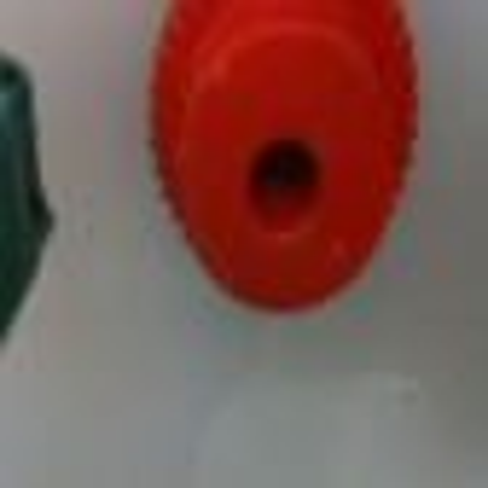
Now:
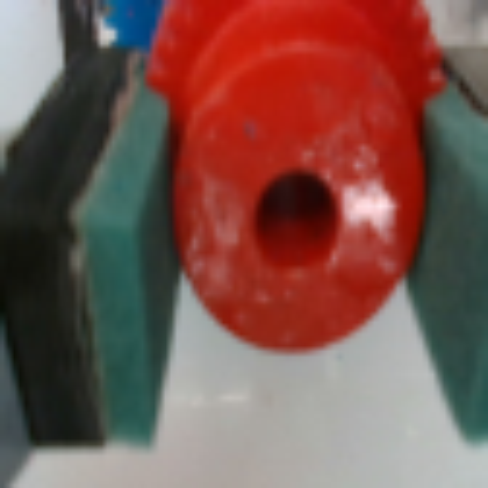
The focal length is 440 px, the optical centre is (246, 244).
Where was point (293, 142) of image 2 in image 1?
moved
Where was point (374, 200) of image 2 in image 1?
moved
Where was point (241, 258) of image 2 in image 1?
moved
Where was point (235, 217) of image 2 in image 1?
moved
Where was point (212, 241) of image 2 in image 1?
moved
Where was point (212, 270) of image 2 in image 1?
moved
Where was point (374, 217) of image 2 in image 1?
moved
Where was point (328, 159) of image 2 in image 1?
moved
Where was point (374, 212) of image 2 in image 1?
moved
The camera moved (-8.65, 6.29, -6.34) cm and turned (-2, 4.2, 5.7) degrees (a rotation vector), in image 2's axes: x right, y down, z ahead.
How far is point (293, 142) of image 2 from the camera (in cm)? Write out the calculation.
In image 1: it moved, so can't triangulate
Estimated depth ~ 8.6 cm
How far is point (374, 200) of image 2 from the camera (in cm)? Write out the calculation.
In image 1: it moved, so can't triangulate
Estimated depth ~ 8.8 cm
